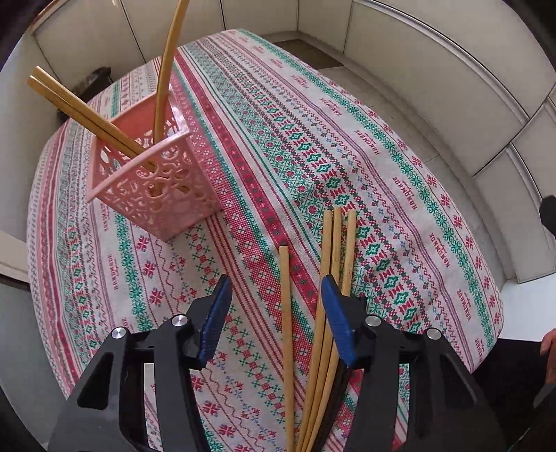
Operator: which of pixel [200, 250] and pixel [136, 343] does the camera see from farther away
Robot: pixel [200, 250]
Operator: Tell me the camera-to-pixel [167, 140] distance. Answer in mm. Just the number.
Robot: 100
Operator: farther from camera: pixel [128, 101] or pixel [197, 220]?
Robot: pixel [128, 101]
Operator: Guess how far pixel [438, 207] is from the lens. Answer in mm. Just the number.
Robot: 192
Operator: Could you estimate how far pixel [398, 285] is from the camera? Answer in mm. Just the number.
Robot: 169
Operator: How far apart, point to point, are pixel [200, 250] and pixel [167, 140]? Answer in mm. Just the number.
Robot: 111
